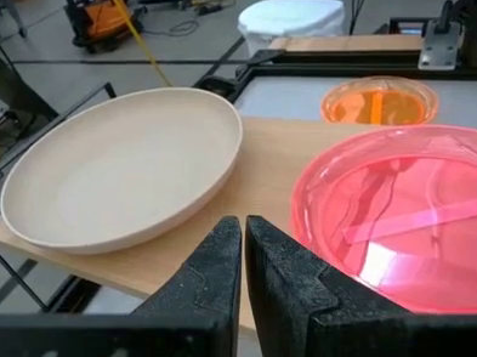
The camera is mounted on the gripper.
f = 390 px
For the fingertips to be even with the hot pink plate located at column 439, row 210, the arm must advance 12 centimeters.
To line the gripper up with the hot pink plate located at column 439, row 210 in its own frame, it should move 13 centimeters to the right and 5 centimeters down.
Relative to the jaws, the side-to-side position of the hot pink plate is 13 centimeters to the right.
